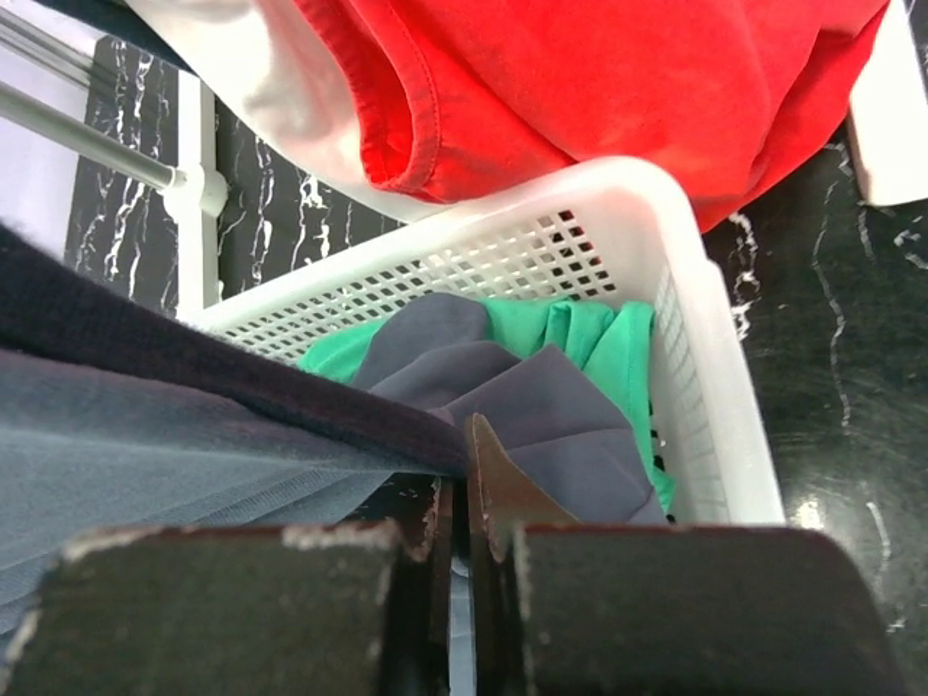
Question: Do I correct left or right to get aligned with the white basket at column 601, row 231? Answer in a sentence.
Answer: In the photo, the white basket at column 601, row 231 is found to the right of the gripper.

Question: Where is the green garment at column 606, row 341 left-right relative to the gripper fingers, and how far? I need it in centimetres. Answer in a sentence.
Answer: In the left-right direction, the green garment at column 606, row 341 is displaced from the claw by 7.3 cm to the right.

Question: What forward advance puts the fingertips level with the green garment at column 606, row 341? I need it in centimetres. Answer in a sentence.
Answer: The gripper's remaining advance to be level with the green garment at column 606, row 341 is 11.4 cm.

